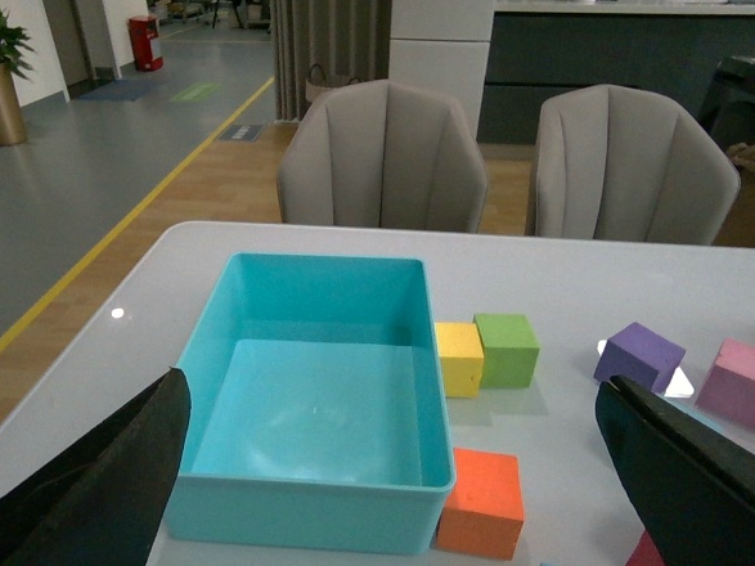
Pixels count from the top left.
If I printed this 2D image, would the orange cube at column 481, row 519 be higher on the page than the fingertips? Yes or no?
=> No
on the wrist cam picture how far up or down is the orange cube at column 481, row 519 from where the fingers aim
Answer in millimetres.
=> 285 millimetres down
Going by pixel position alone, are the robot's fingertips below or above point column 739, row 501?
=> Above
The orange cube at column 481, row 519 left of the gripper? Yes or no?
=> No
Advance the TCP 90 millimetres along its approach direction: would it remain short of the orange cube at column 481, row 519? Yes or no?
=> Yes
